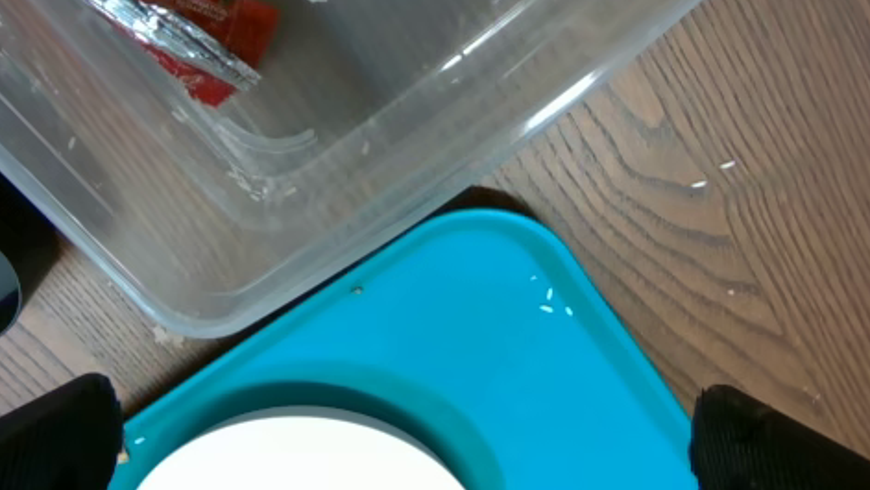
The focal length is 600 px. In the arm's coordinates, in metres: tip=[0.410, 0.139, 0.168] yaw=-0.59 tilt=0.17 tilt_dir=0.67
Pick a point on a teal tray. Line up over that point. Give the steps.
Teal tray: pixel (462, 341)
Going straight down, the gripper lands at: (388, 157)
Error right in the image: about 0.036 m
Error up in the image: about -0.090 m
Image right, in the arm's axes = (cos(yaw), sin(yaw)) = (cos(-0.59), sin(-0.59)) = (0.831, -0.556)
Image up, in the arm's axes = (-sin(yaw), cos(yaw)) = (0.556, 0.831)
Move = error right * image right + error up * image up = 0.036 * (0.831, -0.556) + (-0.090) * (0.556, 0.831) = (-0.020, -0.095) m
Goal = tip + move = (0.410, 0.139) + (-0.020, -0.095) = (0.390, 0.044) m
Length of the move = sqrt((-0.020)^2 + (-0.095)^2) = 0.097 m
Already lined up (within 0.02 m)? 0.097 >= 0.02, so no
